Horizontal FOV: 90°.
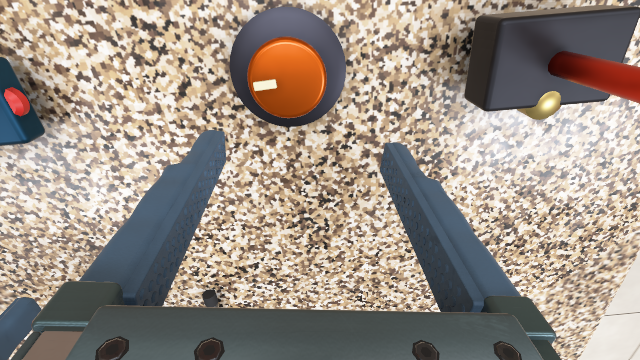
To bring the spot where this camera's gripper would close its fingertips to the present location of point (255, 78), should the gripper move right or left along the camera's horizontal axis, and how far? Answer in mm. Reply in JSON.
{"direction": "left", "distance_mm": 37}

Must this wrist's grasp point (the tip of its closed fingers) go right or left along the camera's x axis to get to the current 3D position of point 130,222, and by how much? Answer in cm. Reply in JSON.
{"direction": "left", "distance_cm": 4.8}

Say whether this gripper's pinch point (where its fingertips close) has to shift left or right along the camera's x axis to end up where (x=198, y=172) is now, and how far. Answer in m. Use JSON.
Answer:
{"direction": "left", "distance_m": 0.039}

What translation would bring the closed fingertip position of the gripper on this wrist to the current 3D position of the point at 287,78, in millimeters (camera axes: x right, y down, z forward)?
(-15, -56, 58)

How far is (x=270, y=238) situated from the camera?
34.1 cm

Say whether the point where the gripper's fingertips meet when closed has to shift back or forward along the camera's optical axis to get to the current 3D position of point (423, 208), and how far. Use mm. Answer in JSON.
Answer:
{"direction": "back", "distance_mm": 52}

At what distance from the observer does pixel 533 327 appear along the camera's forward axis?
0.242 ft

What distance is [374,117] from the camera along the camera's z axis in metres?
0.280

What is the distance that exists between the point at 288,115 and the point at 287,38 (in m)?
0.052

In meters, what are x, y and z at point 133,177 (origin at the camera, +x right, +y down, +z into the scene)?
(-0.171, -0.002, 0.297)

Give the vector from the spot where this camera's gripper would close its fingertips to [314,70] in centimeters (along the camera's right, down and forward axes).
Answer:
(0.4, -6.1, 5.6)

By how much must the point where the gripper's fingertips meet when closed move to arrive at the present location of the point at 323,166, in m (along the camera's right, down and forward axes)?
(0.011, 0.002, 0.134)

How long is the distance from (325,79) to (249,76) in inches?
2.08

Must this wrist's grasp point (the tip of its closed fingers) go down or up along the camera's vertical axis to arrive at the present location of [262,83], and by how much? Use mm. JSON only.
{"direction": "up", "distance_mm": 51}

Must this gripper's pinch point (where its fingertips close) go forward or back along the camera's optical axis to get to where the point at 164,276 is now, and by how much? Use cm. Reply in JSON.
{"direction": "back", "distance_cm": 7.7}

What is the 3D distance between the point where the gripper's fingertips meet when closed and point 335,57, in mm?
113

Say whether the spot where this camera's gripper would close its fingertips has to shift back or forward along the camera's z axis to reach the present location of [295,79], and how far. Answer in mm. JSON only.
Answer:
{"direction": "forward", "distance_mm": 58}

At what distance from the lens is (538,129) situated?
294 mm

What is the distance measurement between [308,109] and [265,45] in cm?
5.2

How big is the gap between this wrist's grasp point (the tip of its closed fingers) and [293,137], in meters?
0.121
